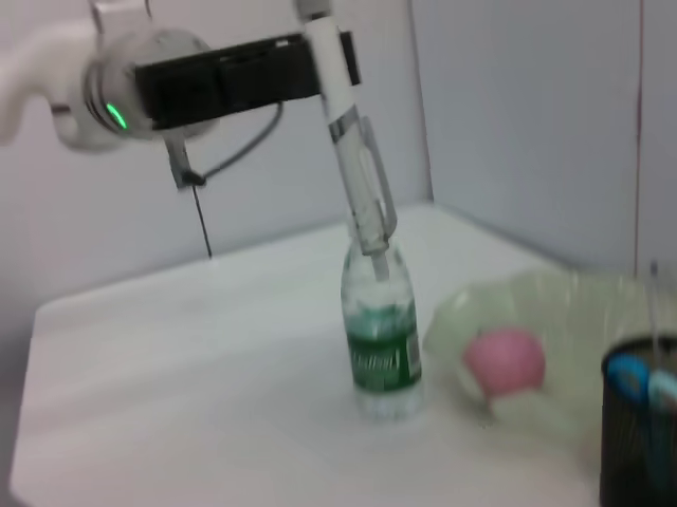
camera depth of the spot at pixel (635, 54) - 0.590 metres
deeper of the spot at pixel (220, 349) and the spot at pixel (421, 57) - the spot at pixel (421, 57)
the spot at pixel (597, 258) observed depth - 0.707 metres
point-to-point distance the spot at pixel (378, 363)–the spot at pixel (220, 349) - 0.239 metres
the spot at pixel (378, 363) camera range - 0.510 metres
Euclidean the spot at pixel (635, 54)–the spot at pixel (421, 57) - 0.404 metres
